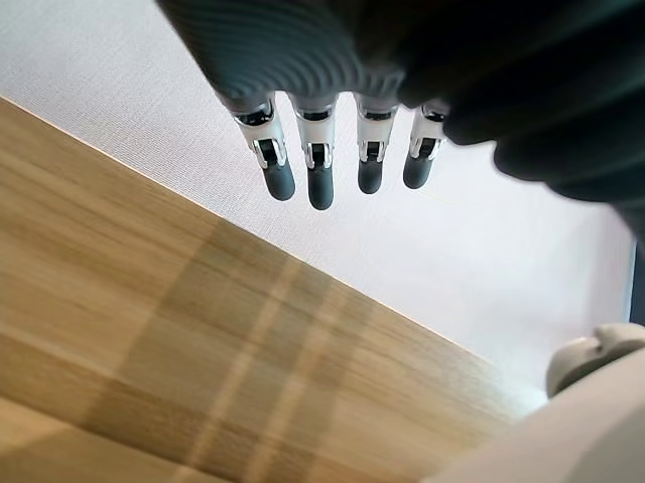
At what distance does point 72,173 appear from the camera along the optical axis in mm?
66

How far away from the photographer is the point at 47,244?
0.208ft

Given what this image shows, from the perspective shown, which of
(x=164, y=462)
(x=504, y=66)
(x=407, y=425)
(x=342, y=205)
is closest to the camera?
(x=504, y=66)

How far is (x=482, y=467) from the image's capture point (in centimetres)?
6.2

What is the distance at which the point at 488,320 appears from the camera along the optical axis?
157mm

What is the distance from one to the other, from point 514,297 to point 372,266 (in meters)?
0.093

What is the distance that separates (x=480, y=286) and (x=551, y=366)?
9.1 cm

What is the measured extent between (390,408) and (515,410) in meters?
0.032

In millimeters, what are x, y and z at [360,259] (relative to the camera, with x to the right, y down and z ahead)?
(13, 4, 133)

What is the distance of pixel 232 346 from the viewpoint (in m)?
0.073

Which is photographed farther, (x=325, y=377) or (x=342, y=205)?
(x=342, y=205)

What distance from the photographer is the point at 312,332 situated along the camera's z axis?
81mm

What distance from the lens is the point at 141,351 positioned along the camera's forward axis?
0.087m

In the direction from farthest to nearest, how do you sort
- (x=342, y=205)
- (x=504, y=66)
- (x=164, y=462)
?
(x=342, y=205)
(x=164, y=462)
(x=504, y=66)

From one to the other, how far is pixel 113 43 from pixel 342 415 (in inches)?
6.05

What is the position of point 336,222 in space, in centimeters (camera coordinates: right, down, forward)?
(0.2, -1.2, 13.3)

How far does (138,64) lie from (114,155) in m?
0.039

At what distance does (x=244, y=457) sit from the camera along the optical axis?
0.296ft

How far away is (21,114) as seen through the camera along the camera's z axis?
0.065 m

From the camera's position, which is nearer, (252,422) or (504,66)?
(504,66)

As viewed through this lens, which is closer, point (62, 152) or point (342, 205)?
point (62, 152)

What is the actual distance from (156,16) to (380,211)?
4.81 inches

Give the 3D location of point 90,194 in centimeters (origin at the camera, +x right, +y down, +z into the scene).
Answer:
(-5.3, -1.2, 6.7)
